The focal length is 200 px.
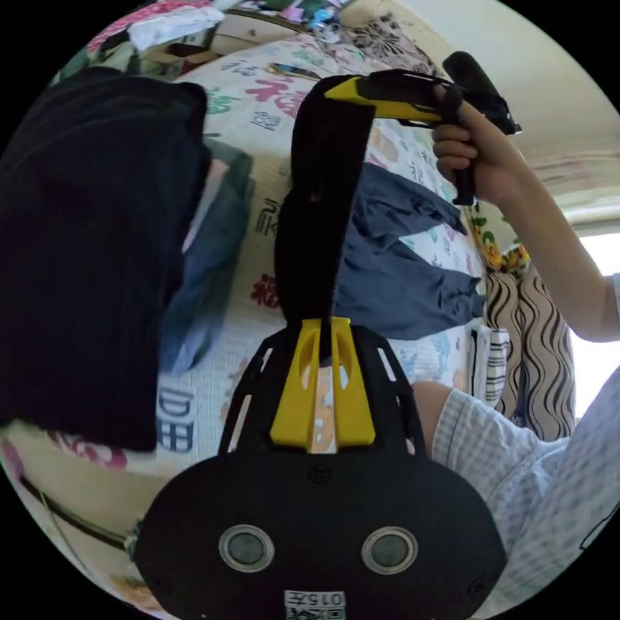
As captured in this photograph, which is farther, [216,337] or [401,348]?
[401,348]

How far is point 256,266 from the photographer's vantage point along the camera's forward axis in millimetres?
298

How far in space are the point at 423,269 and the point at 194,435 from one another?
630mm

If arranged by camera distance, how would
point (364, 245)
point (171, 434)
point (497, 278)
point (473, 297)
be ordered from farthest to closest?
point (497, 278)
point (473, 297)
point (364, 245)
point (171, 434)

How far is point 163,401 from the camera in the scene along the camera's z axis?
212mm

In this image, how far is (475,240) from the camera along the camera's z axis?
988 mm

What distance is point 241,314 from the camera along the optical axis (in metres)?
0.284

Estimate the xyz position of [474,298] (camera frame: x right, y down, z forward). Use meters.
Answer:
(0.734, -0.057, 0.715)

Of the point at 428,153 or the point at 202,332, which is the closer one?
the point at 202,332

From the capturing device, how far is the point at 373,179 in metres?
0.441

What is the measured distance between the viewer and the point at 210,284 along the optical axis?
237 mm

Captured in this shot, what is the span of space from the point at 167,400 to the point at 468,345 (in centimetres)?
101.7

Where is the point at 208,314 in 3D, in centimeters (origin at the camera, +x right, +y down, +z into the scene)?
(-13.0, 0.5, 24.2)

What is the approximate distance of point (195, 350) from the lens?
0.745 feet

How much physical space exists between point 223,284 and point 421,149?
1.127 metres

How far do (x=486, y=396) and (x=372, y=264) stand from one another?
84.4cm

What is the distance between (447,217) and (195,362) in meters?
0.902

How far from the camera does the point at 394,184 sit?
1.556 ft

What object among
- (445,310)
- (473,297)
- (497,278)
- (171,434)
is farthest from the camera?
(497,278)

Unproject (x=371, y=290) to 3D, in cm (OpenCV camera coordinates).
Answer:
(12.0, -3.9, 38.4)

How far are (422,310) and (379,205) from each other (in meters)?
0.288

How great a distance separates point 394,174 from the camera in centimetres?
48.3

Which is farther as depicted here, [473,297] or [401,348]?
[473,297]
